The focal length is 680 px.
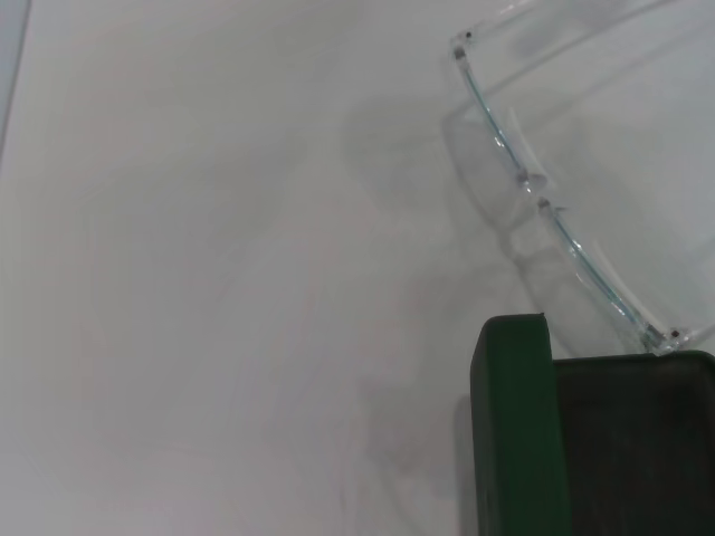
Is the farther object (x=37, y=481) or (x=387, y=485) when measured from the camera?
(x=37, y=481)

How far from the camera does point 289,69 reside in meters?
0.367

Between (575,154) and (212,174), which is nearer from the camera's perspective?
(575,154)

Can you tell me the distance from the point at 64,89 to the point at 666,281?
36.2 centimetres

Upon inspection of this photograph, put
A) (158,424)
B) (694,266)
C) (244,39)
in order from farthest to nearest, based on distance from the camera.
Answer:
(244,39)
(158,424)
(694,266)

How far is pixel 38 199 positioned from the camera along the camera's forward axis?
1.340 feet

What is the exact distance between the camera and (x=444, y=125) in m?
0.321

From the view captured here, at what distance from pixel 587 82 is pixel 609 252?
8.1cm

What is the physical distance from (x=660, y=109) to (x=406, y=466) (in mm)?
182

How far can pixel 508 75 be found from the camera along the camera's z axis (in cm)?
31.6

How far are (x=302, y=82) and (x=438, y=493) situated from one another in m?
0.217

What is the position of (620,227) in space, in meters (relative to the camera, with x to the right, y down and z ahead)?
(0.110, -0.018, 0.278)

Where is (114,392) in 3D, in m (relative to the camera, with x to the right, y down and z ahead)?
(-0.119, 0.061, 0.346)

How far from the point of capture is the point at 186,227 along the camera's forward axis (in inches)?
14.20

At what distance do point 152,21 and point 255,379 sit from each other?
238 millimetres

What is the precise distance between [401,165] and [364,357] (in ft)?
0.306

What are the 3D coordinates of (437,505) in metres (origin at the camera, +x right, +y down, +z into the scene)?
(0.035, 0.093, 0.271)

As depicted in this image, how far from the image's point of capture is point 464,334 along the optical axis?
288 millimetres

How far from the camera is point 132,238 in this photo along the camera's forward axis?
37.2cm

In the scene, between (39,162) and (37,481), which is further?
(39,162)

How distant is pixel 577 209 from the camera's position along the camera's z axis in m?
0.288

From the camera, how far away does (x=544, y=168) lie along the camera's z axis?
29.7 centimetres

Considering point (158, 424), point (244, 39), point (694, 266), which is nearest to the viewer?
point (694, 266)
